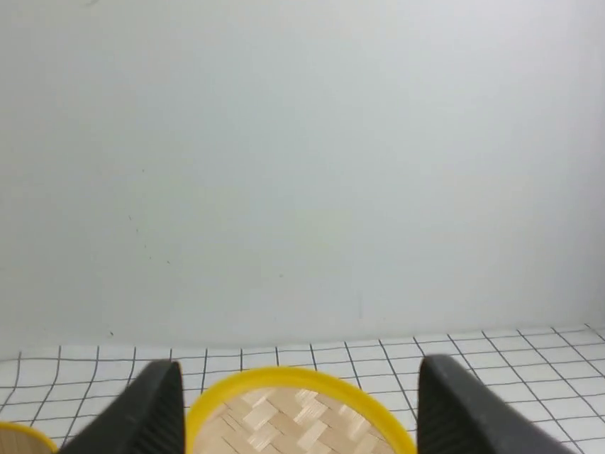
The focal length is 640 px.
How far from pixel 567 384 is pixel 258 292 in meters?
0.387

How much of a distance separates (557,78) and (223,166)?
416 millimetres

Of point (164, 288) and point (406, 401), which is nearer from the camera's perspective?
point (406, 401)

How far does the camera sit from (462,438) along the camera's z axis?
3.70 inches

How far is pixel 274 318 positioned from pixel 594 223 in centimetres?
43.4

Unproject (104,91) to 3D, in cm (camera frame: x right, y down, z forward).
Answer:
(-23.5, -16.1, 75.9)

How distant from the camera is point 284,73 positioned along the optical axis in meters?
0.767

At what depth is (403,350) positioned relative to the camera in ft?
2.774

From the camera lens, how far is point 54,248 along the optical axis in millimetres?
819

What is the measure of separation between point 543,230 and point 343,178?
0.891ft

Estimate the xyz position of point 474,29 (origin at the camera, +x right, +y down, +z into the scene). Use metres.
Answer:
(0.201, -0.231, 0.768)

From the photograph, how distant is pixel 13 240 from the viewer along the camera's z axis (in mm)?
812

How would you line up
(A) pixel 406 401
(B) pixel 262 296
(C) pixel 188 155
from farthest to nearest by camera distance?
(B) pixel 262 296 > (C) pixel 188 155 > (A) pixel 406 401

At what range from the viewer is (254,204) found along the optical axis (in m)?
0.817

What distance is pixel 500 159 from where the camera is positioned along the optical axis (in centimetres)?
81.9

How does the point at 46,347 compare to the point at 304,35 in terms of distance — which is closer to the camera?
the point at 304,35

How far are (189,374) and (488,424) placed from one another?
75.8 centimetres

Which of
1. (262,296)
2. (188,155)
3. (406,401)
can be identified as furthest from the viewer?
(262,296)

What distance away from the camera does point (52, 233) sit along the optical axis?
2.664 ft

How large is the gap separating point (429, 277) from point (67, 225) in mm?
476

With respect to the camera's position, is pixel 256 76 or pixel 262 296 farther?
pixel 262 296

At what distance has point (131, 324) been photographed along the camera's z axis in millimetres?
859

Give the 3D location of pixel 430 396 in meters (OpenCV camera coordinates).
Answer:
(0.021, 0.028, 0.108)
